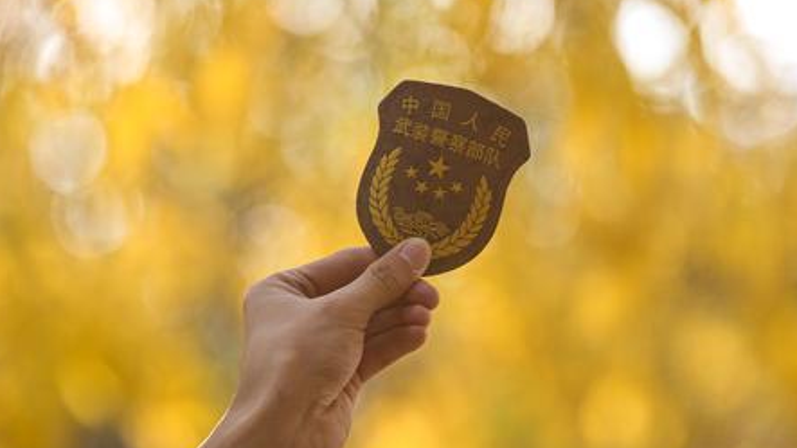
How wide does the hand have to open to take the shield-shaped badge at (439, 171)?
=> 6.9 centimetres
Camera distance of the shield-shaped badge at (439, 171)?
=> 93.4 centimetres
